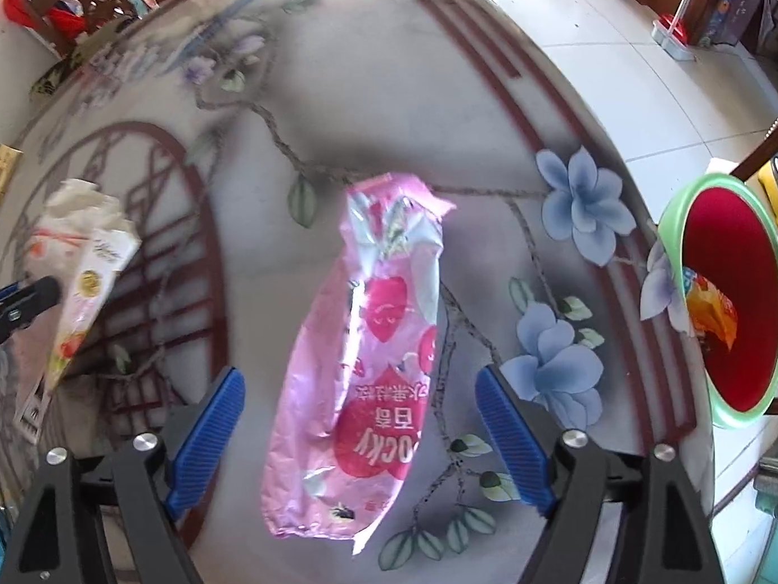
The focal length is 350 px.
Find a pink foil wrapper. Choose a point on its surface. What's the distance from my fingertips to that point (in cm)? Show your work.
Where the fingertips would meet: pixel (363, 373), depth ≈ 12.9 cm
Pink foil wrapper: pixel (355, 387), depth ≈ 12.1 cm
Forward = object depth − fingertip depth = 12.1 − 12.9 = -0.8 cm
Right of the fingertips ≈ -0.3 cm
Down from the fingertips ≈ 0.3 cm
Distance = √(forward² + right² + down²) = √((-0.8)² + (-0.3)² + 0.3²) = 0.9 cm
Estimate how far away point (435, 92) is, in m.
0.181
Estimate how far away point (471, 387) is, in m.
0.141
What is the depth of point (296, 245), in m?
0.174
